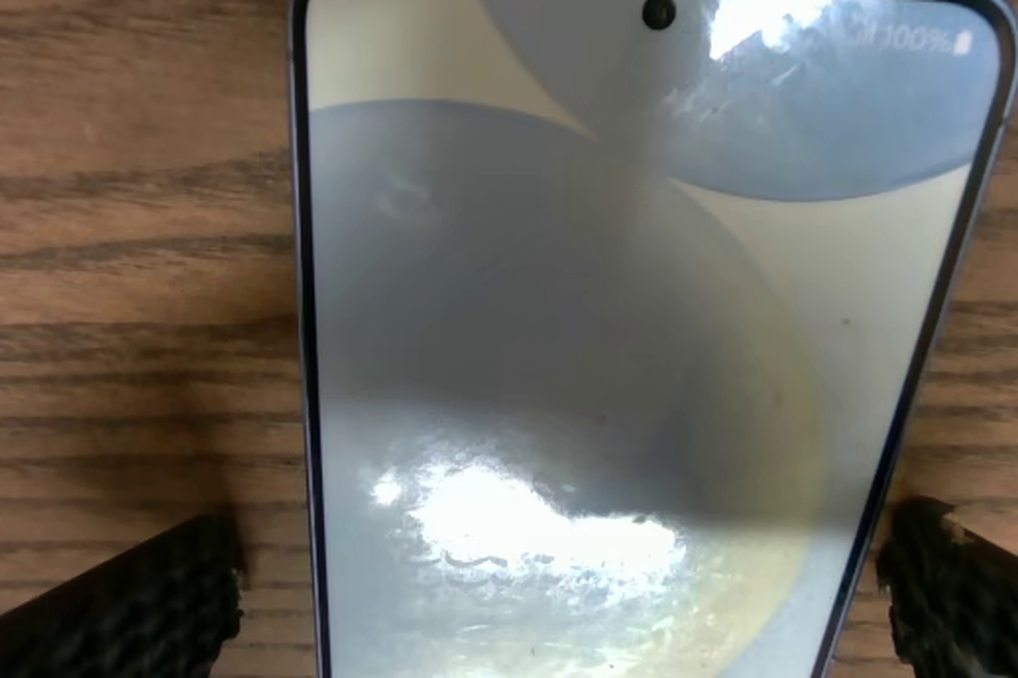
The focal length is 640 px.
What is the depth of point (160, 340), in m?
0.085
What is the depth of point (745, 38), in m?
0.067
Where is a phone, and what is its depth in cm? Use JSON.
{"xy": [641, 168], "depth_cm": 7.2}
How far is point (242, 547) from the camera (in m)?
0.096
